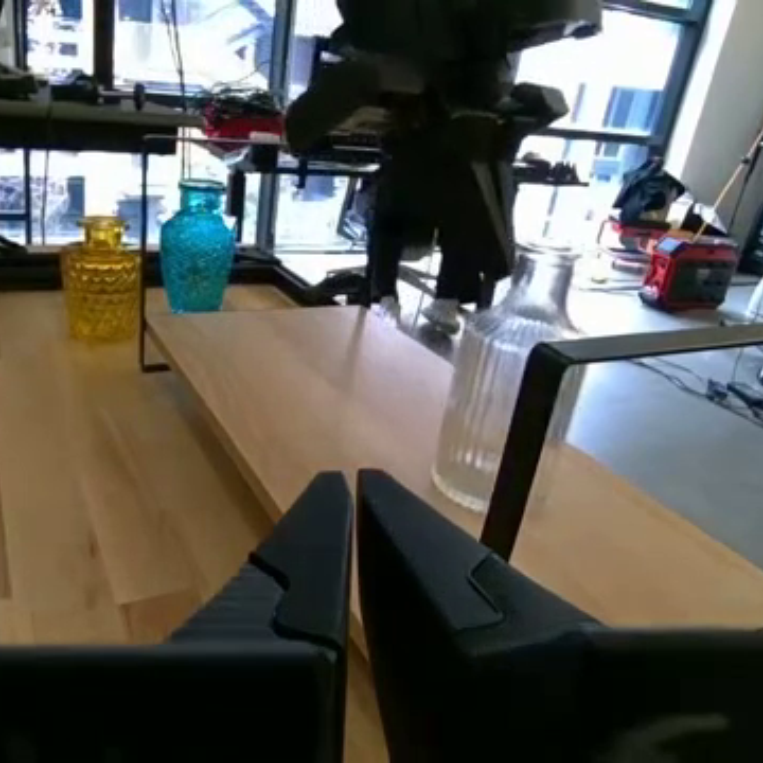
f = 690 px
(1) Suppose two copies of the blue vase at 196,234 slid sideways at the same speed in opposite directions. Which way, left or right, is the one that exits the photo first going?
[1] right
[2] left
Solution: 2
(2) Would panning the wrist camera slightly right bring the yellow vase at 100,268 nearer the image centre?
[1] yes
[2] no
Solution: 2
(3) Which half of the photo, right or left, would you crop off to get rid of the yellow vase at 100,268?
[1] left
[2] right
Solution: 1
